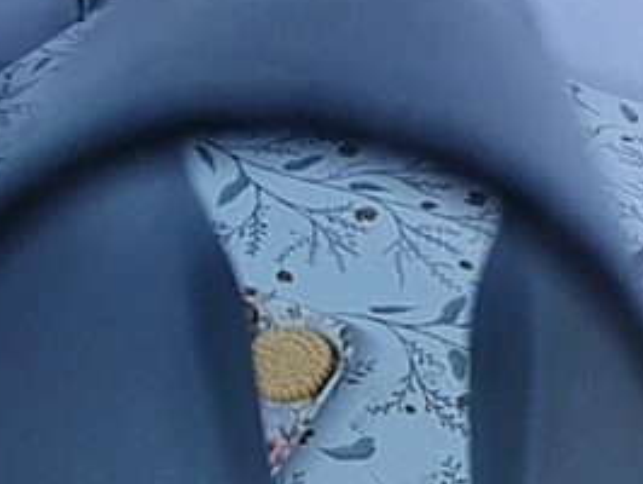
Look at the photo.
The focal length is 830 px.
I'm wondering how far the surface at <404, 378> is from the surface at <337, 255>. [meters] 0.108 m.
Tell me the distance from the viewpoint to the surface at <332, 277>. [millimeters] 500 mm.
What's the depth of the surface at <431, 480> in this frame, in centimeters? 38.5 cm.
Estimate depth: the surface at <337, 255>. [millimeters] 514 mm.
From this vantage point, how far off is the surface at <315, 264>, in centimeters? 50.8 cm.
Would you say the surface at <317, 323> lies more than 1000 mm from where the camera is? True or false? False.
